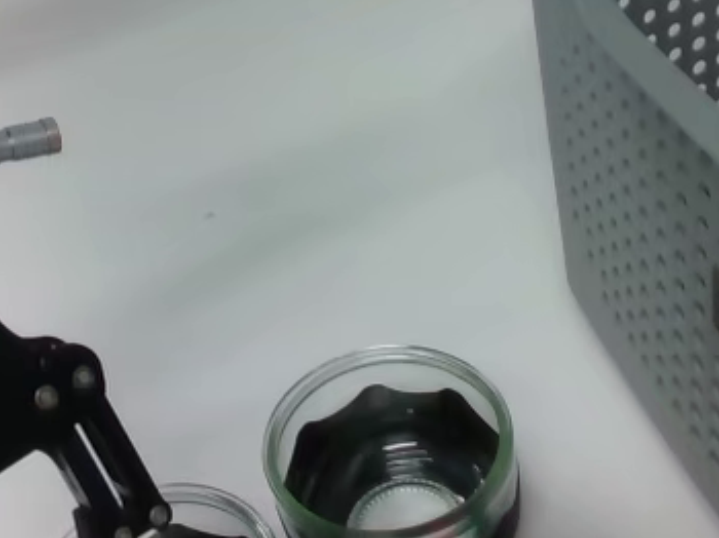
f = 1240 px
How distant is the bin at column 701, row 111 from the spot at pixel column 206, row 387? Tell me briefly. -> About 24 centimeters, straight-line.
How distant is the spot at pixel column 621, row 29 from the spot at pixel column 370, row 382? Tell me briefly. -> About 15 centimeters, straight-line.
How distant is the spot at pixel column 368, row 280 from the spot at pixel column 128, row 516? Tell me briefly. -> About 21 centimeters, straight-line.
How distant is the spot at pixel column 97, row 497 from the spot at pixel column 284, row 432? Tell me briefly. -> About 10 centimeters, straight-line.
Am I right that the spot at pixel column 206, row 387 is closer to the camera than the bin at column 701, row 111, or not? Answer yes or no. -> No
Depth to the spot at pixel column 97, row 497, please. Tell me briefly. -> 31 centimeters, roughly.
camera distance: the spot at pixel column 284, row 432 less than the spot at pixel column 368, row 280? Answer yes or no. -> Yes
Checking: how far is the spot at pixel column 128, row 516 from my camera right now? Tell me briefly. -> Estimated at 31 centimeters.
